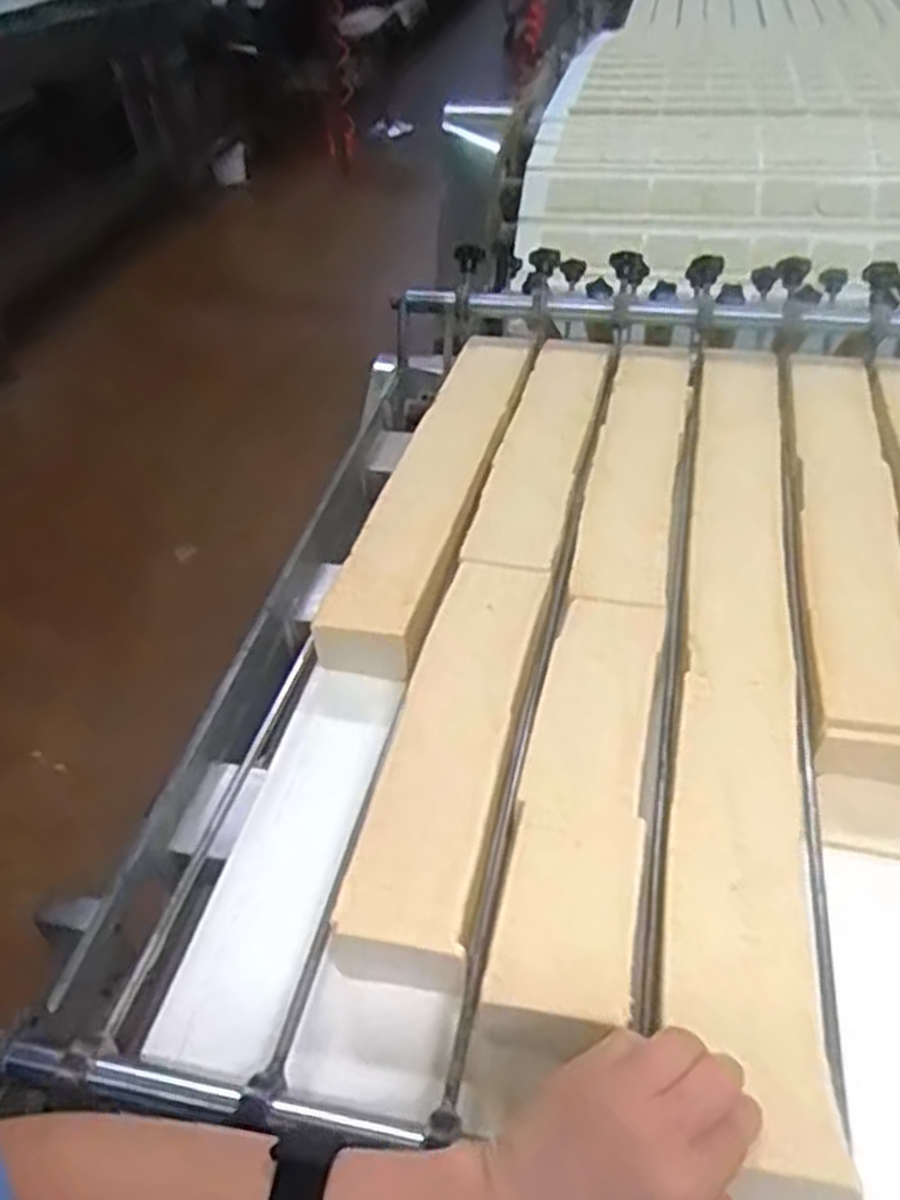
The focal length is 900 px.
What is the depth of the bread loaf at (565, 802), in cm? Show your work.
Edge pixels: (597, 600), (550, 1057)
Actual size: about 30.3 cm
Apparent size = sqrt((597 - 550)^2 + (1057 - 600)^2) = 459 px
Distance from the camera = focal length * actual size / apparent size = 900 * 30.3 / 459 = 59.4 cm
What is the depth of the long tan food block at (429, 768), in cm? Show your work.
Edge pixels: (490, 566), (395, 973)
Actual size: about 29.5 cm
Apparent size = sqrt((490 - 395)^2 + (973 - 566)^2) = 418 px
Distance from the camera = focal length * actual size / apparent size = 900 * 29.5 / 418 = 63.5 cm
